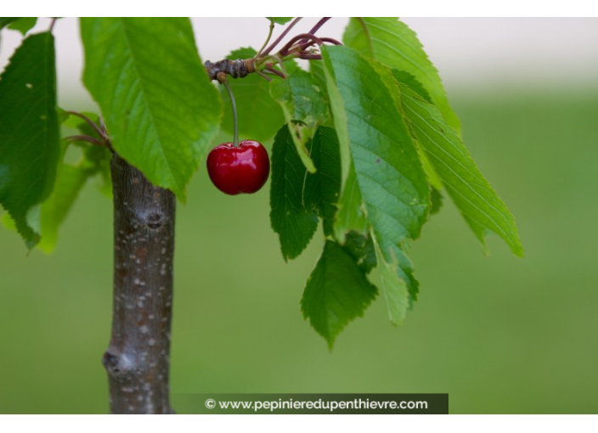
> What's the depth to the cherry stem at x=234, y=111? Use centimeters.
37.8 centimeters
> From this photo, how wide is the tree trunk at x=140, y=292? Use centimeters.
2.3 centimeters
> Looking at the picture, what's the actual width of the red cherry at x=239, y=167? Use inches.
1.0 inches
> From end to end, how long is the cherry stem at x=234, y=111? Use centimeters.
2.7 centimeters
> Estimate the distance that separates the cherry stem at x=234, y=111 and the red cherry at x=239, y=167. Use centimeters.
2.2 centimeters
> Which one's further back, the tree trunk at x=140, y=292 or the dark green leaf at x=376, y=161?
the tree trunk
